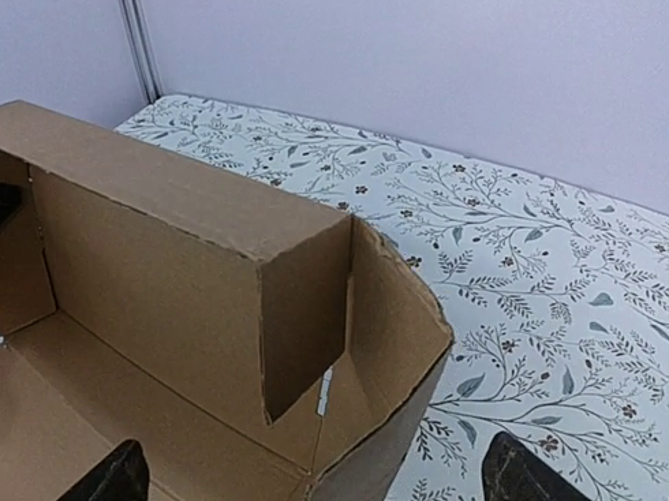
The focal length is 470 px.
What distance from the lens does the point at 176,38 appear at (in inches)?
30.47

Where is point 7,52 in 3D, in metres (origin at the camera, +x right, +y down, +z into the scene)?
(-0.530, -0.318, 0.577)

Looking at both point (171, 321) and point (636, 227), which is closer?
point (171, 321)

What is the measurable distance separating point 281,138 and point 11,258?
1.595 ft

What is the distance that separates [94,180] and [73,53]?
0.732 m

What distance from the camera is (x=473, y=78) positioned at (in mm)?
575

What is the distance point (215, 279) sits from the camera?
23.2 cm

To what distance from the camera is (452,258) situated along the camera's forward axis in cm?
51.1

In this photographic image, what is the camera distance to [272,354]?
0.469ft

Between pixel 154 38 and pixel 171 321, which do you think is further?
pixel 154 38

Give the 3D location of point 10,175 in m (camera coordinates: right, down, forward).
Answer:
(-0.227, -0.050, 0.269)

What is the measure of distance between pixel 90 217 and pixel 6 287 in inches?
4.49

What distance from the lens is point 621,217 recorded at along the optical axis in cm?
54.2

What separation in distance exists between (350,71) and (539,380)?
19.62 inches

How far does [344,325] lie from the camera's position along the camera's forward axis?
181mm

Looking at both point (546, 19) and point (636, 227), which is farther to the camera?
point (636, 227)

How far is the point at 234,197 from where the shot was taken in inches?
6.34

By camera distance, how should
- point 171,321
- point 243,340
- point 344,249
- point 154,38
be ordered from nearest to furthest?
point 344,249, point 243,340, point 171,321, point 154,38

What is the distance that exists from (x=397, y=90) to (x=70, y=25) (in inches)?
23.07

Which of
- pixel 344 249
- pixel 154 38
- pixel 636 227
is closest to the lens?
pixel 344 249

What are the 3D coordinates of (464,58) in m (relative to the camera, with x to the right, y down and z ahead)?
(0.174, -0.250, 0.561)

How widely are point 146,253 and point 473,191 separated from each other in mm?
456

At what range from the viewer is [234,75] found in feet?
2.537
